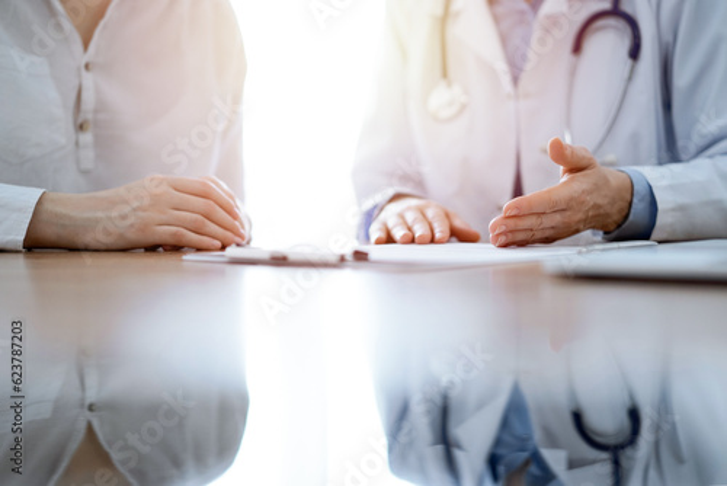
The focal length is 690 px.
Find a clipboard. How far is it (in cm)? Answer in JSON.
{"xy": [271, 256], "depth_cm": 58.9}
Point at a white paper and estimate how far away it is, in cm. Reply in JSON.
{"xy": [477, 253], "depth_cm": 60.5}
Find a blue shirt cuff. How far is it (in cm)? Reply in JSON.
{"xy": [637, 211], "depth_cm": 80.9}
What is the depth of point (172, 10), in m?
1.10
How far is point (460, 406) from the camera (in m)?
0.30
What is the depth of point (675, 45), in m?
1.00
